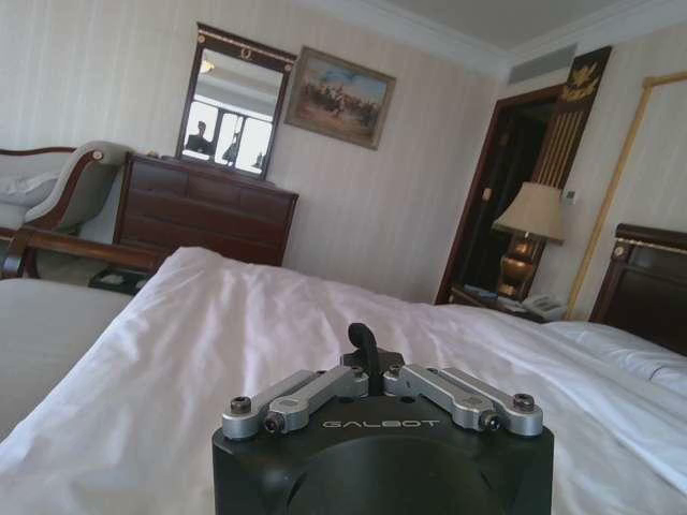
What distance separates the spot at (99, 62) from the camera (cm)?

Approx. 301.5 cm.

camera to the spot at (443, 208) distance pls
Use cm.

Approx. 386.6 cm.

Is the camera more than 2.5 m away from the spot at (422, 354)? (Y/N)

N.

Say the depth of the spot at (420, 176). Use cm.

Approx. 375.5 cm.

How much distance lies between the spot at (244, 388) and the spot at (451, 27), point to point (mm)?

Approx. 3628 mm.

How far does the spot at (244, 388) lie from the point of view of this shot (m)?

Approx. 0.699 m.

